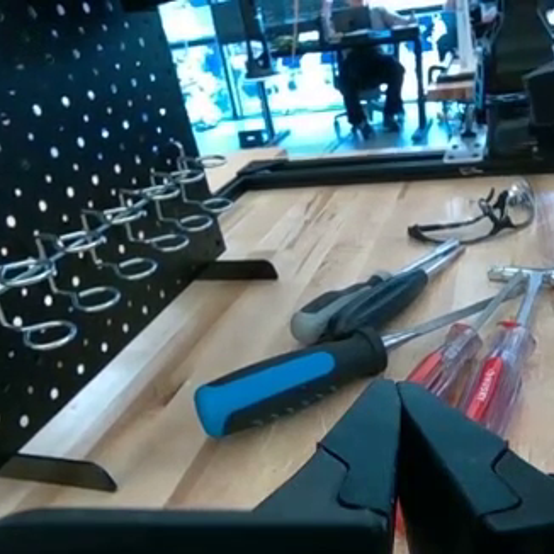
Measured end to end, the handle at pixel (274, 388) is approximately 5.0 inches.
The handle at pixel (274, 388) is roughly 1.4 inches across.
The picture puts the handle at pixel (274, 388) at a depth of 13.0 inches.
